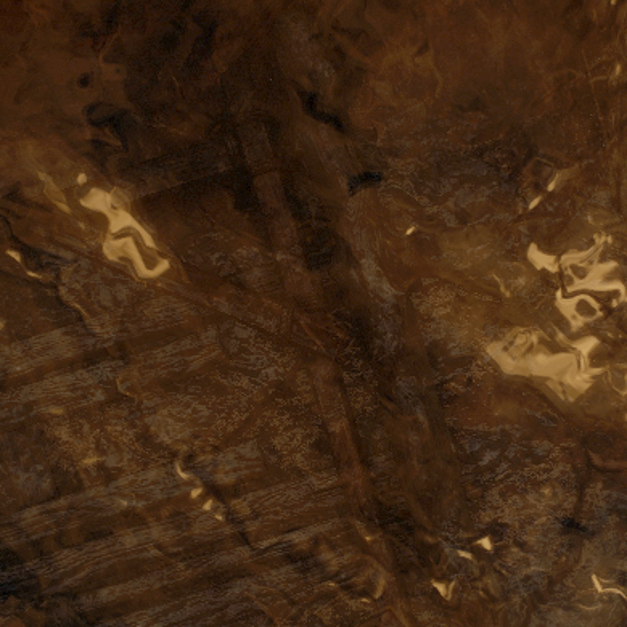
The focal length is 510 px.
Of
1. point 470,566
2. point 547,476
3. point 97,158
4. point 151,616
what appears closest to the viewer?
point 470,566

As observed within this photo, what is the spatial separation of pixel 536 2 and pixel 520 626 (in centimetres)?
394

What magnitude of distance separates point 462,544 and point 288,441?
1.31 meters

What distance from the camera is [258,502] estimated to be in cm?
302

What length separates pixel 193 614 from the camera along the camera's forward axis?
9.73 ft

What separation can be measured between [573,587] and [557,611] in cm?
21

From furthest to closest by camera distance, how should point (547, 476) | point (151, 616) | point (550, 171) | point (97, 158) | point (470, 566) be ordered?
point (97, 158) > point (547, 476) > point (550, 171) > point (151, 616) > point (470, 566)

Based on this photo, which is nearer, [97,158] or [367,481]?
[367,481]

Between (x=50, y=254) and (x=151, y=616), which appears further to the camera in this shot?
(x=50, y=254)

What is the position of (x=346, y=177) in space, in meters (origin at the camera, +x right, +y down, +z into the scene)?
(0.19, -0.73, 2.94)

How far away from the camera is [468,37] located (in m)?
3.23

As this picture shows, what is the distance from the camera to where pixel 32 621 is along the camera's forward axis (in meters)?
3.44

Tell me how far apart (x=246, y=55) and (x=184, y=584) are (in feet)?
10.2

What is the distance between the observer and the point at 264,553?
2.99 m

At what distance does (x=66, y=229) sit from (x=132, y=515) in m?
1.69

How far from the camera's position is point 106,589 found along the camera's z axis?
9.94ft

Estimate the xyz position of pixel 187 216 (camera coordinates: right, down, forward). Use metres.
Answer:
(-0.83, -0.62, 3.57)

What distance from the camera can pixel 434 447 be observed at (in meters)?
2.71

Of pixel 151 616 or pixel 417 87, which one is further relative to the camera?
pixel 417 87

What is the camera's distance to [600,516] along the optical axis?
3.64 metres

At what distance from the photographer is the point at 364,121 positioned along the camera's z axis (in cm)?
358

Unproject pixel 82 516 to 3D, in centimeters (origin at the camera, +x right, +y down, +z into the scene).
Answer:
(-139, 124, 306)

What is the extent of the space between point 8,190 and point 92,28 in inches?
64.7
